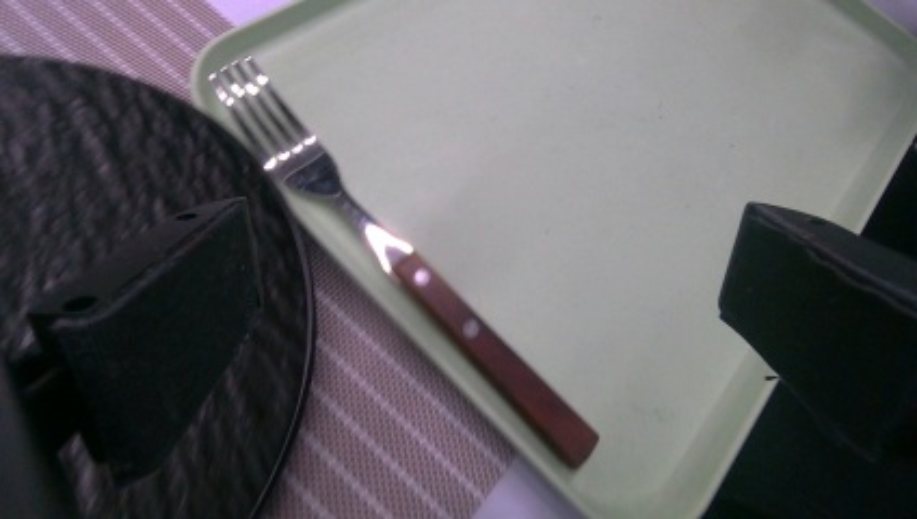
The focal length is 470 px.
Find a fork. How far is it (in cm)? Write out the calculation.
Position in the image: (297, 163)
Opposite edges: (219, 72), (579, 464)
Span in the image = sqrt((579 - 219)^2 + (464 - 72)^2) = 532 px
True span ≈ 21.6 cm
Depth = focal length * true span / span in the image = 470 * 21.6 / 532 = 19.1 cm
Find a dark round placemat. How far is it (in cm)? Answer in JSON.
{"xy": [115, 156], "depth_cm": 17.2}
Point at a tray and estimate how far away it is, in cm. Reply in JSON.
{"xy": [559, 135], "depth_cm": 23.2}
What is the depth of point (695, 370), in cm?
19.7
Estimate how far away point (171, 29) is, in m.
0.217
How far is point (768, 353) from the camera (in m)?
0.081
